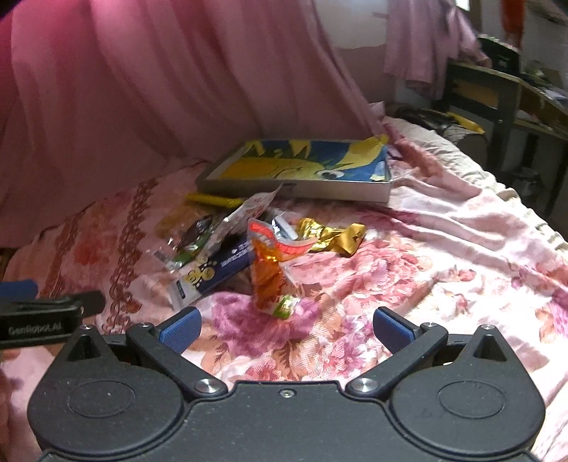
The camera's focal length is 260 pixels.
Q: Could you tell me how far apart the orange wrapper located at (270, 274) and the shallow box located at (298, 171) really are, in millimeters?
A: 312 millimeters.
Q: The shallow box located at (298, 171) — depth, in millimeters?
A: 539 millimeters.
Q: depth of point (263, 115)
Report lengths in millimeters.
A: 637 millimeters.
